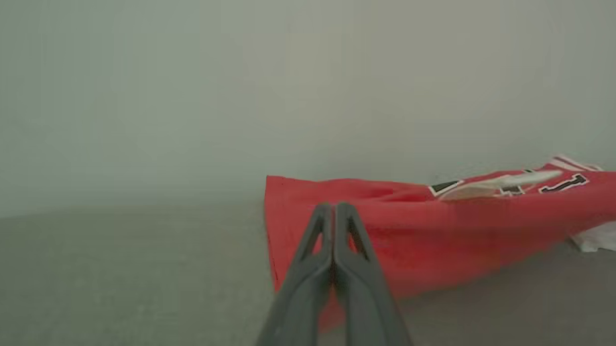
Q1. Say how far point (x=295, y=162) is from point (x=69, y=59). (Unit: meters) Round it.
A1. Approximately 0.28m

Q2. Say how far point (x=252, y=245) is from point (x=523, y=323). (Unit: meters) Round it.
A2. Approximately 0.19m

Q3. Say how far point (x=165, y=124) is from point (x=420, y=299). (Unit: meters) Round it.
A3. Approximately 0.34m

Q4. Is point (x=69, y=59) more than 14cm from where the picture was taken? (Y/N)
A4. Y

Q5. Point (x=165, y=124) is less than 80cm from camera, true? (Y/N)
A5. Y

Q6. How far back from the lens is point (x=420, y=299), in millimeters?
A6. Approximately 215mm

